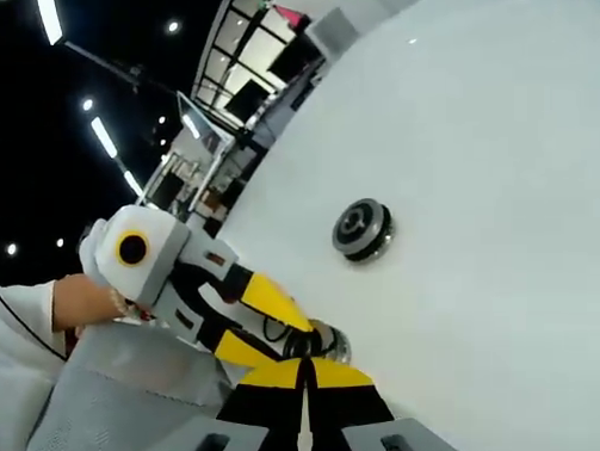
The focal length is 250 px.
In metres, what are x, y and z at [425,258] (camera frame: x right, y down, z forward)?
(0.068, 0.018, 0.125)

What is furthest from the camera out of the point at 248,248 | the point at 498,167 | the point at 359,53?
the point at 359,53

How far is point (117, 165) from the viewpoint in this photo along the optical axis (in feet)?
11.25

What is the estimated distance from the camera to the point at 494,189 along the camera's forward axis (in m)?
0.11

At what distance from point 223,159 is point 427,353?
73.6 centimetres

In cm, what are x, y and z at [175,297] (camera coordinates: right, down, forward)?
(-9.6, 5.5, 17.1)

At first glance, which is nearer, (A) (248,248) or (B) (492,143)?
(B) (492,143)

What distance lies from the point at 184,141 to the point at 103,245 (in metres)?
5.47

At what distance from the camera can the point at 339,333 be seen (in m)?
0.13

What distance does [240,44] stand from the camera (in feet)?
9.97

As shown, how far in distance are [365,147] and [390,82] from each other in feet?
0.47

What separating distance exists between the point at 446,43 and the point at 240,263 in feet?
1.46

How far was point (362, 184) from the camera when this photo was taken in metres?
0.22

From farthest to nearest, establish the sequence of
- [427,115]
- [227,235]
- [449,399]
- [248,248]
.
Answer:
1. [227,235]
2. [248,248]
3. [427,115]
4. [449,399]

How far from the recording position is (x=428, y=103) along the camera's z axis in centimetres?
20.0

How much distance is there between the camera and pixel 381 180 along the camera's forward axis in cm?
19.8

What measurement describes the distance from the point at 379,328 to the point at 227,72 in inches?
183.44

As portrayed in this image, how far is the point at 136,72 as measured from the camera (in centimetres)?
66.6

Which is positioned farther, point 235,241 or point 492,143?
point 235,241

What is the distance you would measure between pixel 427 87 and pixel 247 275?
10.06 inches

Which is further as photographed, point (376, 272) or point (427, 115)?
point (427, 115)

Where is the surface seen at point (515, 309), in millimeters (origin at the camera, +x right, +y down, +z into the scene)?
(87, 33, 70)

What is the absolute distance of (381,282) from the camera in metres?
0.14
